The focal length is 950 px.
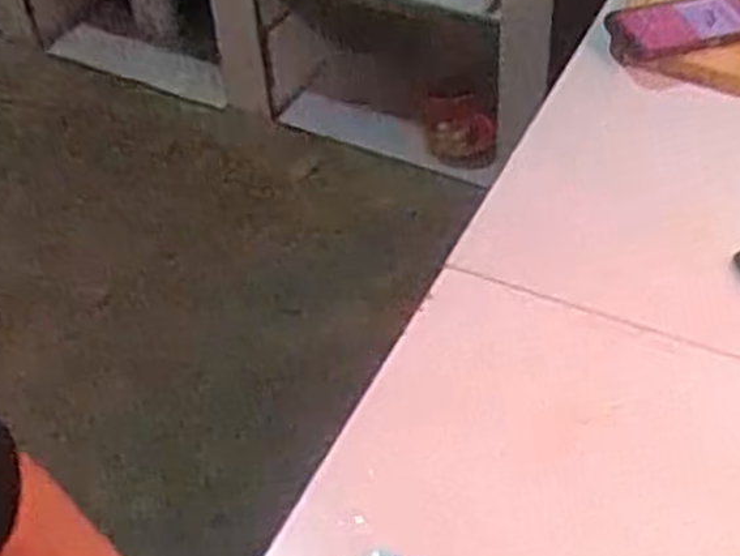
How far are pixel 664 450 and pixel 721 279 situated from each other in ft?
0.640

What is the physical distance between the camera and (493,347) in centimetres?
72.4

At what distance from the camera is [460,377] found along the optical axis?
0.708 meters

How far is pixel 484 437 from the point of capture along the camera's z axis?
2.199ft

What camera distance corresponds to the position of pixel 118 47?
244.8 centimetres

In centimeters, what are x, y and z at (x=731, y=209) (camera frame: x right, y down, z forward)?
(32.6, -6.4, 83.3)

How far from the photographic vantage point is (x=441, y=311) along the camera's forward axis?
76.2 centimetres

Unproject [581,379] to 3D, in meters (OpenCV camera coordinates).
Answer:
(0.159, 0.075, 0.701)

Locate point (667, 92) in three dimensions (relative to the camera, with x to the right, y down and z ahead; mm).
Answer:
(300, -187, 953)

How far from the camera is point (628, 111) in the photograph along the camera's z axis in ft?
3.097

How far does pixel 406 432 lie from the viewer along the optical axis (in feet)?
2.229

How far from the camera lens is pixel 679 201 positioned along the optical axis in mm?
847

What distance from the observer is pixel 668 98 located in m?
0.947

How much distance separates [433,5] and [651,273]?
1286mm
